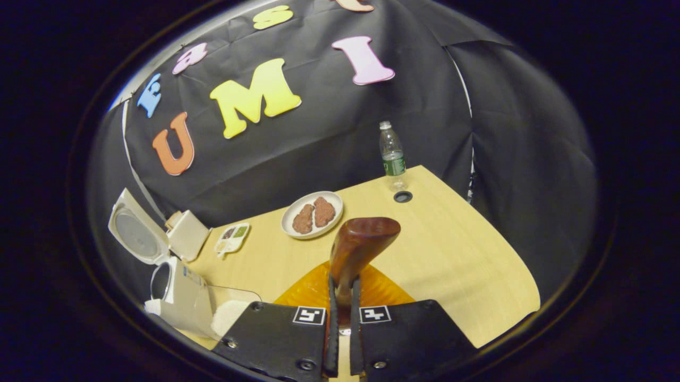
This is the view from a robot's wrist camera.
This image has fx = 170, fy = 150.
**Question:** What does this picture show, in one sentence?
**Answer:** It shows a gripper holding a brown handle above a light wood table with a plate of brown food and a bottle, in front of a black backdrop with colourful letters.

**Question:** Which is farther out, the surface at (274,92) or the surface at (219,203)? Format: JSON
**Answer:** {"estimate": "surface at (219,203)"}

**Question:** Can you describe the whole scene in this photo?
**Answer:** A gripper holds a brown, wooden-looking handle over a light wood table, seen through a fisheye lens. On the table are a round plate with brown pieces of food, a clear bottle with a green label, a small white divided container and some white objects at the left. Behind it hangs a black cloth decorated with colourful letters.

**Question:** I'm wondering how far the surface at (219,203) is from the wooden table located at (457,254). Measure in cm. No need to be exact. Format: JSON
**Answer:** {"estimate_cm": 91}

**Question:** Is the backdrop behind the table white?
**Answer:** No, it's black.

